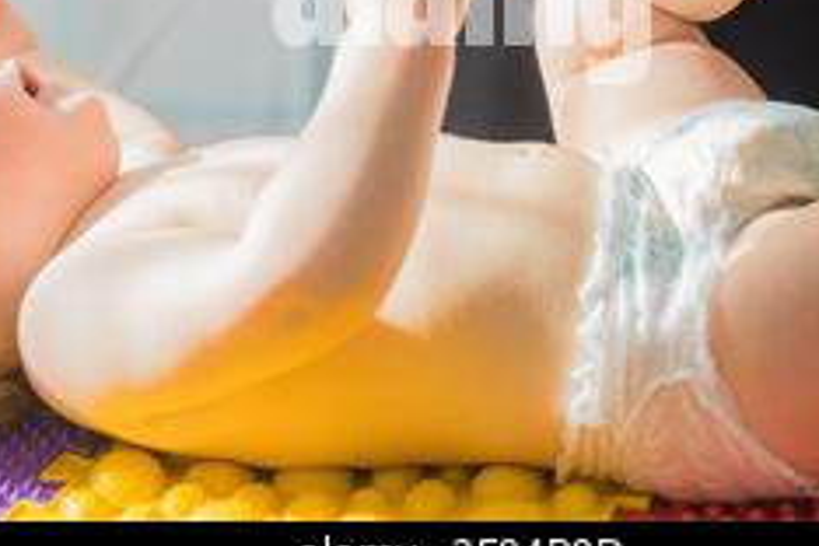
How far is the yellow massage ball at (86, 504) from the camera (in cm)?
94.1
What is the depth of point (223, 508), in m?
0.926
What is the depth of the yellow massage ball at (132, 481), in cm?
96.8
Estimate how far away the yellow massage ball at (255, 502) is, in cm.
94.6
